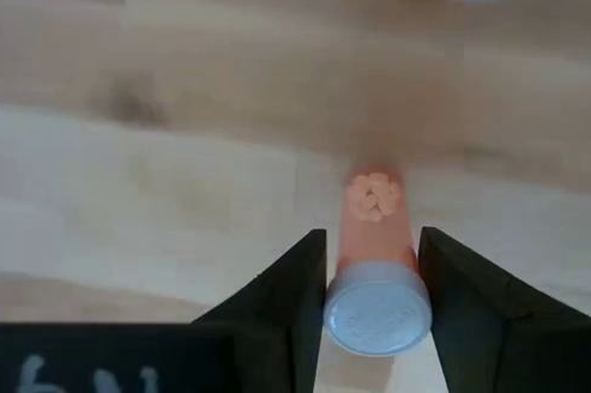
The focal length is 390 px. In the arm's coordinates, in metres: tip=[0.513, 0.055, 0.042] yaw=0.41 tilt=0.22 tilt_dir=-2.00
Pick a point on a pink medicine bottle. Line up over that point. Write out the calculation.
Pink medicine bottle: pixel (375, 307)
Spot straight below the gripper: (368, 246)
Gap right in the picture ≈ 0.003 m
Gap up in the picture ≈ 0.003 m
Picture right, in the arm's axes = (cos(yaw), sin(yaw)) = (cos(0.41), sin(0.41)) = (0.917, 0.399)
Picture up, in the arm's axes = (-sin(yaw), cos(yaw)) = (-0.399, 0.917)
Move = gap right · picture right + gap up · picture up = 0.003 · (0.917, 0.399) + 0.003 · (-0.399, 0.917) = (0.002, 0.004) m
Target = tip + move = (0.513, 0.055) + (0.002, 0.004) = (0.515, 0.059) m
Distance to move = √(0.002² + 0.004²) = 0.004 m
Lined up before the move (within 0.02 m)? 0.004 < 0.02, so yes
